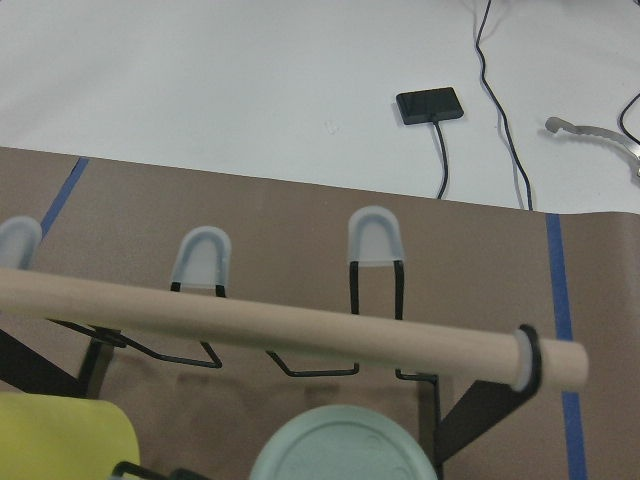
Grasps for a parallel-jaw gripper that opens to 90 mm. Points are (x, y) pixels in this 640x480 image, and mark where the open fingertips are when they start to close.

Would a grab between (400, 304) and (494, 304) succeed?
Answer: No

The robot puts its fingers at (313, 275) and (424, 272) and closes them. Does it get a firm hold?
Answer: Yes

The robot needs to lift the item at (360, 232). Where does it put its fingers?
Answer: [[320, 277], [417, 274]]

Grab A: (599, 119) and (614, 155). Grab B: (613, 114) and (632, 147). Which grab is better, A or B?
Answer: A

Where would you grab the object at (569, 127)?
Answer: [[564, 117], [581, 149]]

